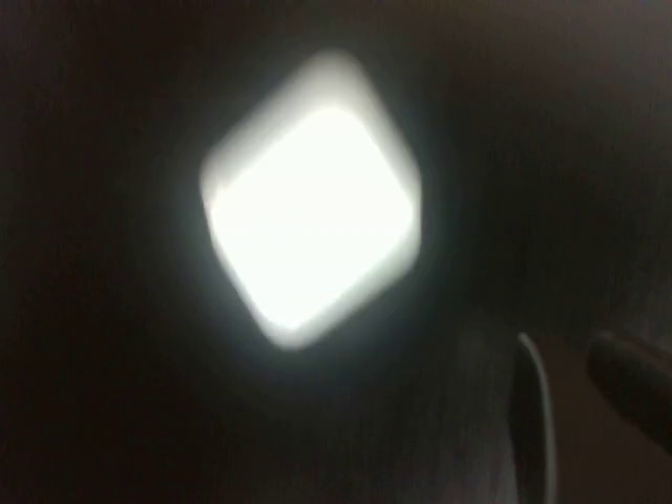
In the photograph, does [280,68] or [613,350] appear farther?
[280,68]

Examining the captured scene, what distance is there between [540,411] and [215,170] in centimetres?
11.0

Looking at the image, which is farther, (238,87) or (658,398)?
(238,87)

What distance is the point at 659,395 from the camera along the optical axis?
0.301ft

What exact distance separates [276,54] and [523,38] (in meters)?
0.066

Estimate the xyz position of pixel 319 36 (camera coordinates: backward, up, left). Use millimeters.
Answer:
(-176, 62, 2)

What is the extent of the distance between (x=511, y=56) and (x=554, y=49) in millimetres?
11

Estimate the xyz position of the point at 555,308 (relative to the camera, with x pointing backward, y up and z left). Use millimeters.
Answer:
(-170, -13, -61)

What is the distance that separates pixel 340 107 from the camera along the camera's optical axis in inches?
6.92

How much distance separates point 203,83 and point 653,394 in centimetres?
14.0

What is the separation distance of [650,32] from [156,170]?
0.138 meters

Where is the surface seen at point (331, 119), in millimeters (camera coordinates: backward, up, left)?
(-176, 39, -1)

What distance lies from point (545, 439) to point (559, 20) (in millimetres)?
111

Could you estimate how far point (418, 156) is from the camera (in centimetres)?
17.3

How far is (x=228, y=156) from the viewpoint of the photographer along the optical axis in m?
0.181

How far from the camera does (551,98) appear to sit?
0.549ft

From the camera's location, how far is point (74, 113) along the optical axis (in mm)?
186

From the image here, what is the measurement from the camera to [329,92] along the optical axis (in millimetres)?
176

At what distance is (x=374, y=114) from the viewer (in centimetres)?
17.4

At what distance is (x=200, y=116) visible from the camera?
181 millimetres
